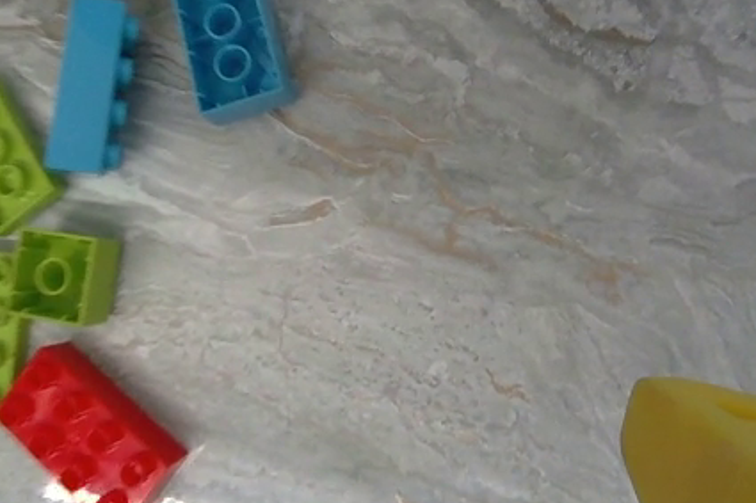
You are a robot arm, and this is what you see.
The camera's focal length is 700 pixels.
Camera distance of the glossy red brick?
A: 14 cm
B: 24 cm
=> B
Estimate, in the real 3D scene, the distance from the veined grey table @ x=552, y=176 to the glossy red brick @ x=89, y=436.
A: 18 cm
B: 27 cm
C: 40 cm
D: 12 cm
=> A
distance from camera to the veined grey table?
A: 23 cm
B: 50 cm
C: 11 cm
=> A
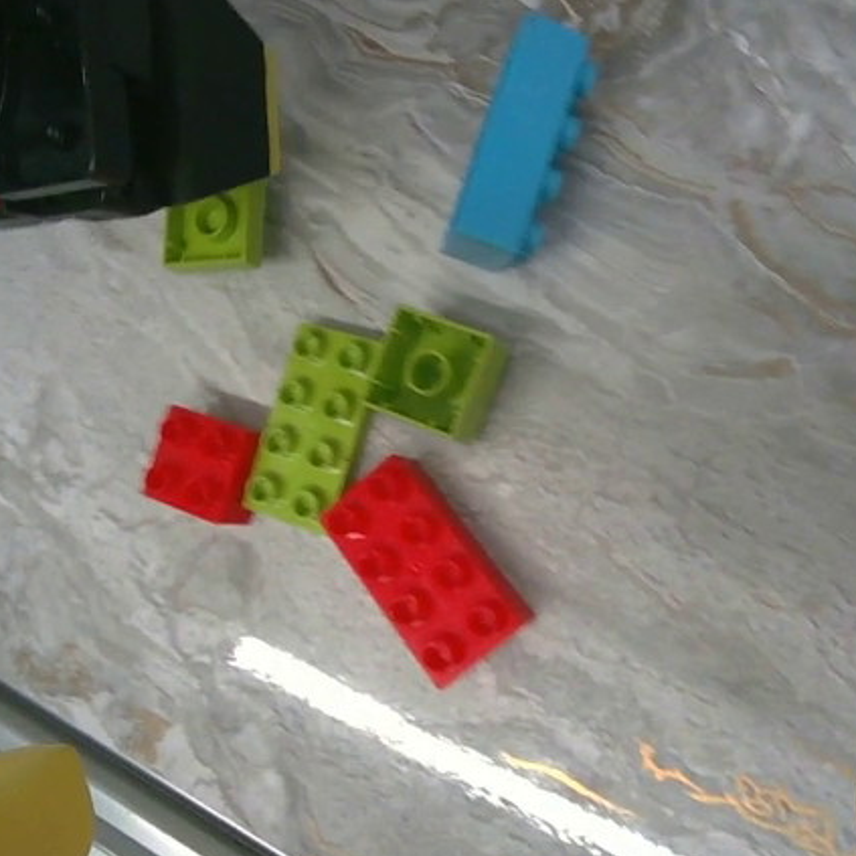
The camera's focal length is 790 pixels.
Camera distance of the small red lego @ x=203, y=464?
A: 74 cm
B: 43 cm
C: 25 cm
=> C
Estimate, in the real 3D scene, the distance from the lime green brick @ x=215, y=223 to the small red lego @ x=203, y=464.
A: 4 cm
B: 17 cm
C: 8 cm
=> C
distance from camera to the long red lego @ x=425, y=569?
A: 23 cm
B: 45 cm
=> A
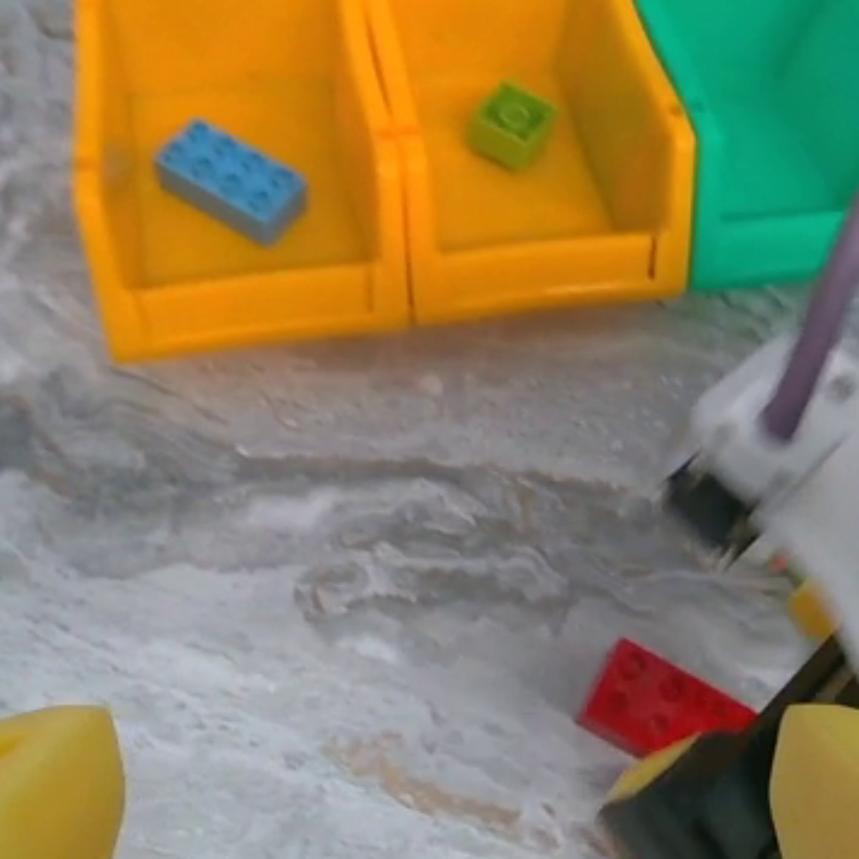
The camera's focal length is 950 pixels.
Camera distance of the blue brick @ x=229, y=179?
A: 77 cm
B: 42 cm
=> B
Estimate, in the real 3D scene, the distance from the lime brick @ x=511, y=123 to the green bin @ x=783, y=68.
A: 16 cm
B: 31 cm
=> A
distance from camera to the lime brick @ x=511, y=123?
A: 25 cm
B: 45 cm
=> B
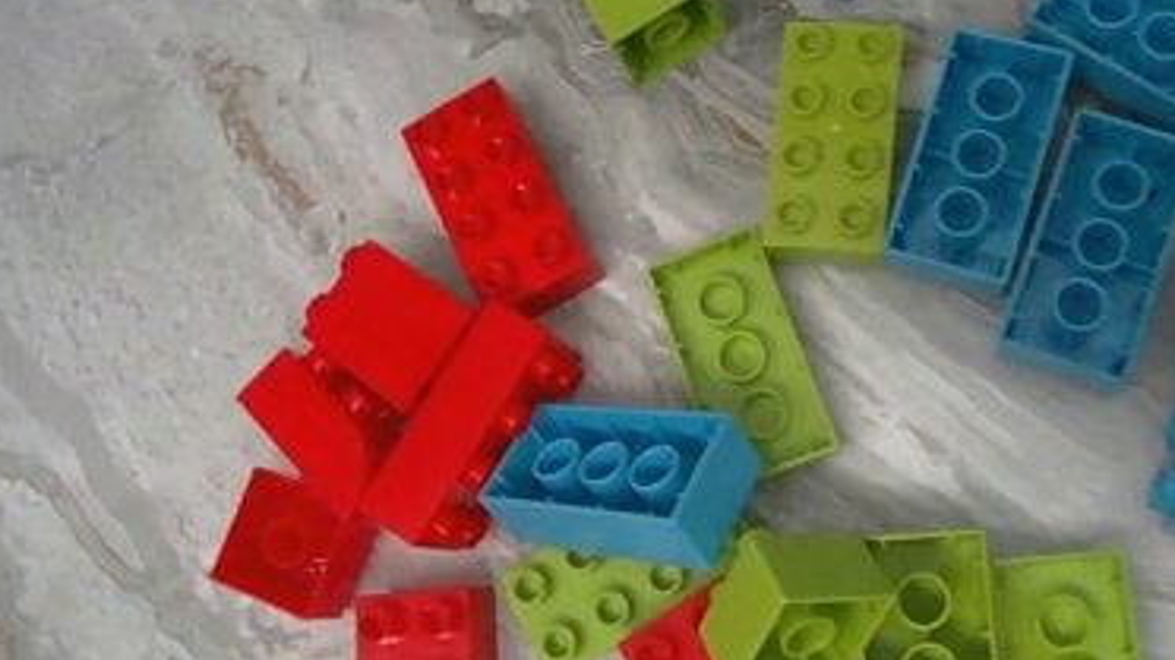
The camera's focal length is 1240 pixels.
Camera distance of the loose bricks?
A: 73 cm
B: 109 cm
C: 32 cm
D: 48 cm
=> C
